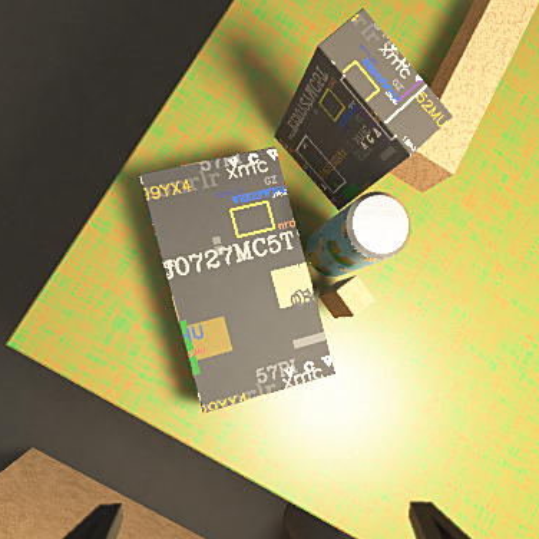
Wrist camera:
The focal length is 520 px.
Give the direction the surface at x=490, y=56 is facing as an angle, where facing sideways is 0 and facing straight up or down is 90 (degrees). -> 90 deg.
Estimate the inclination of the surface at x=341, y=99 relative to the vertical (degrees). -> 0 deg.
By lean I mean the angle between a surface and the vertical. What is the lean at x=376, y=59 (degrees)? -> 90 deg.
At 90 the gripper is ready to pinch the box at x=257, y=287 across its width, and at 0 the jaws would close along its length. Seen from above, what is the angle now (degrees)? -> 75 deg.
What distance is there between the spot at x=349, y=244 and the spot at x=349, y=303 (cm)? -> 7.5 cm.
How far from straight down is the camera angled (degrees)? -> 12 deg.
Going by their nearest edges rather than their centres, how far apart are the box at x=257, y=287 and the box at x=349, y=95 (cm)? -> 2.7 cm.
